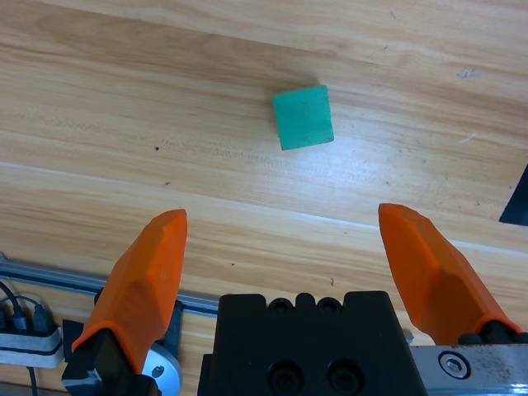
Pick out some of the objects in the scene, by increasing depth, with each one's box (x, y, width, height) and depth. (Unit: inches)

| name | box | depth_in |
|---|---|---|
| metal rail | [410, 344, 118, 52] | 2.6 |
| green cube | [273, 86, 61, 64] | 9.4 |
| metal rail | [0, 252, 218, 65] | 13.7 |
| white power strip | [0, 327, 64, 42] | 15.0 |

